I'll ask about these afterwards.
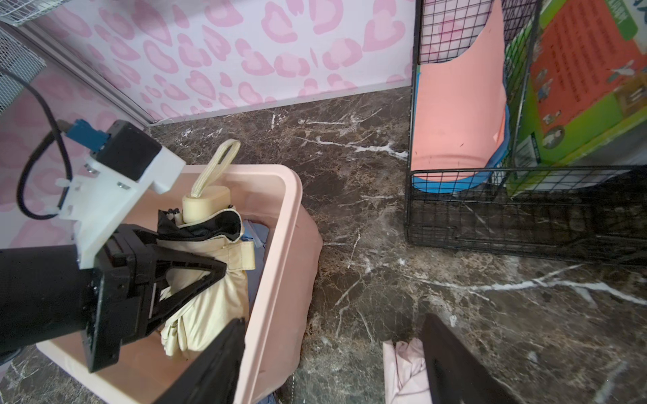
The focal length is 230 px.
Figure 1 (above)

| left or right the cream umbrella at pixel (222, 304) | left |
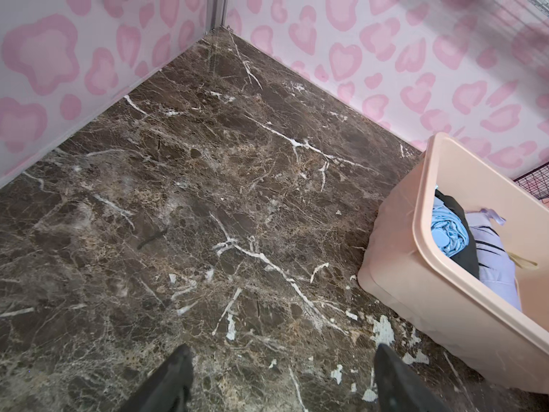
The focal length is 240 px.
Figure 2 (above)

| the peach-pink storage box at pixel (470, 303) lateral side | right |
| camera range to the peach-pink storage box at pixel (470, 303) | 24 cm |
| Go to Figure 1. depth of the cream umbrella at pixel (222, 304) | 23 cm |
